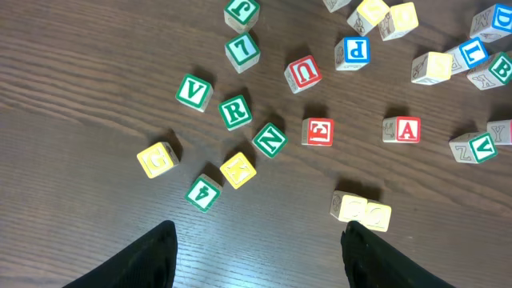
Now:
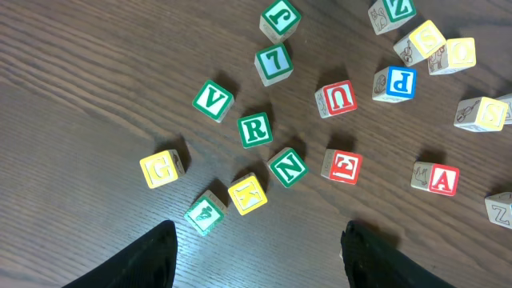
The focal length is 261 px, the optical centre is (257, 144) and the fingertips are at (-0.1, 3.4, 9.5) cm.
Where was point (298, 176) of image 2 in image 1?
[280, 146]
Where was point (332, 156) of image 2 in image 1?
[307, 124]
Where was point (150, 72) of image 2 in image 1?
[133, 76]
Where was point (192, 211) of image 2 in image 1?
[191, 192]
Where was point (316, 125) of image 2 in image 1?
[290, 100]
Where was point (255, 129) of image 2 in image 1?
[235, 110]
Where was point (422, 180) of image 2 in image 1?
[390, 133]
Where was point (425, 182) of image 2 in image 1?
[392, 134]
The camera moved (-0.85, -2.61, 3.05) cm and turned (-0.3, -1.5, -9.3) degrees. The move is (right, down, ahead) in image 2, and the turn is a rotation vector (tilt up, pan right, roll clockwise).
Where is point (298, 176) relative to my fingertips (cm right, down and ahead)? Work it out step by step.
Same point in image 1: (280, 146)
Lens distortion: small
Corrected for the turn = (280, 146) rotated by (0.3, 1.5, 9.3) degrees = (286, 149)
Disparity in y = 149 - 176 = -27 px
Pixels from centre = 149 - 144 = 5 px
Depth = (focal length * move down - pixels from centre * move ahead) / disparity = (261 * (-2.61) - 5 * 3.05) / (-27) = (-681.21 - 15.25) / (-27) = -696.46 / (-27) = 25.8 cm
Right of the camera = (x - centre x) * depth / focal length = (298 - 257) * 25.8 / 261 = 4.1 cm
Down from the camera = (y - centre y) * depth / focal length = (176 - 144) * 25.8 / 261 = 3.2 cm
From the fingertips = (right, down, depth) - fingertips = (4.1, 3.2, 25.8) - (-0.1, 3.4, 9.5) = (4.2, -0.2, 16.3) cm
Between the fingers? no
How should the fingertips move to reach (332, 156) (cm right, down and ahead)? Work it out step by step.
Same point in image 1: (307, 124)
Lens distortion: small
Corrected for the turn = (307, 124) rotated by (0.3, 1.5, 9.3) degrees = (317, 131)
Disparity in y = 131 - 156 = -25 px
Pixels from centre = 131 - 144 = -13 px
Depth = (focal length * move down - pixels from centre * move ahead) / disparity = (261 * (-2.61) - (-13) * 3.05) / (-25) = (-681.21 - (-39.65)) / (-25) = -641.56 / (-25) = 25.7 cm
Right of the camera = (x - centre x) * depth / focal length = (332 - 257) * 25.7 / 261 = 7.4 cm
Down from the camera = (y - centre y) * depth / focal length = (156 - 144) * 25.7 / 261 = 1.2 cm
From the fingertips = (right, down, depth) - fingertips = (7.4, 1.2, 25.7) - (-0.1, 3.4, 9.5) = (7.5, -2.2, 16.2) cm
Between the fingers? no
